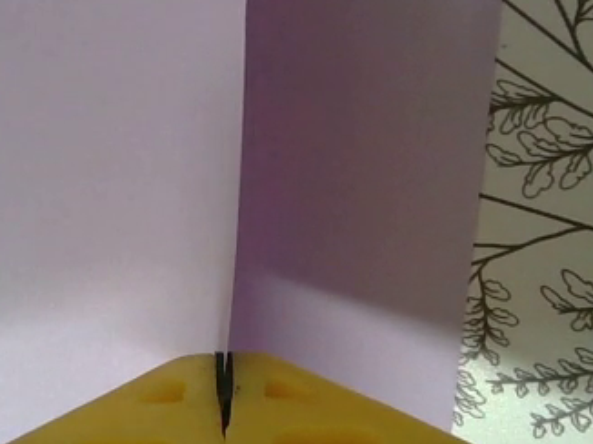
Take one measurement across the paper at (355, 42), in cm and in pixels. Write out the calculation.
Actual span ~ 3.3 cm
Edges: (248, 32), (491, 55)
Span in pixels = sqrt((491 - 248)**2 + (55 - 32)**2) = 244 px
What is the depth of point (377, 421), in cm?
7.1
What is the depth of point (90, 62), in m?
0.11
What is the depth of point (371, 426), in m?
0.07
